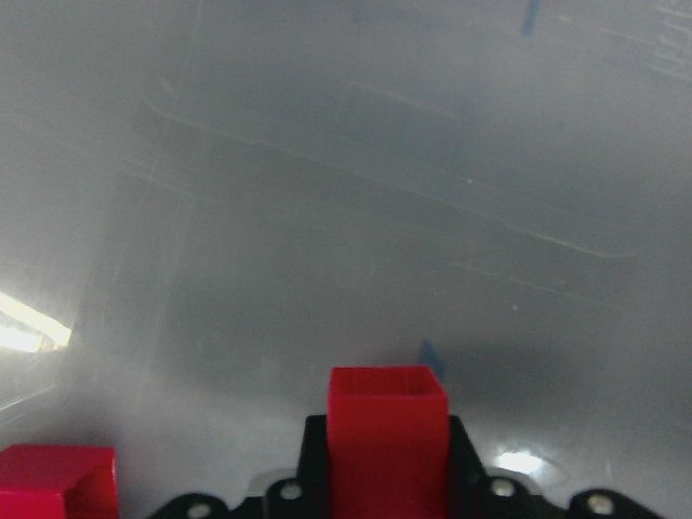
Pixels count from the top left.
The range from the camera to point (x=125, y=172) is 18.0 centimeters.
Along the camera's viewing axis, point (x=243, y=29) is 17.7 centimeters out.
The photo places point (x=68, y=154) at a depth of 18.0 centimeters.
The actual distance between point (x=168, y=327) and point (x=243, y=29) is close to 11.0 centimeters.
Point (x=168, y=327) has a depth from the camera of 18.1 centimeters.
